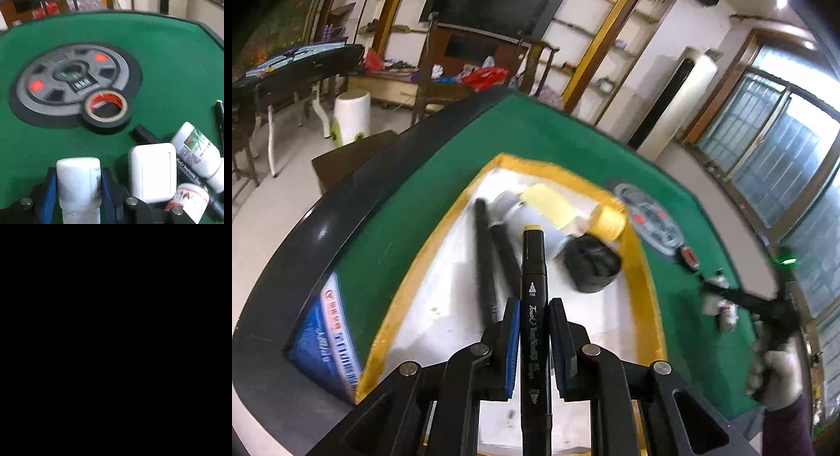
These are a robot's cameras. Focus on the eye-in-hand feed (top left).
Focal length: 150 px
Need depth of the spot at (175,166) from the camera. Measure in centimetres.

11.4 cm

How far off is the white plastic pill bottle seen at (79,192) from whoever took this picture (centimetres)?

9.3 cm

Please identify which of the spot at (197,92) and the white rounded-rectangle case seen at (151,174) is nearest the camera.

The white rounded-rectangle case seen at (151,174)

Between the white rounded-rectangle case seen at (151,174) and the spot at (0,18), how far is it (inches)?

111.6 in

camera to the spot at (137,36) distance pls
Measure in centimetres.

33.5 cm

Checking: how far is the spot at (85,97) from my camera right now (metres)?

0.185 m

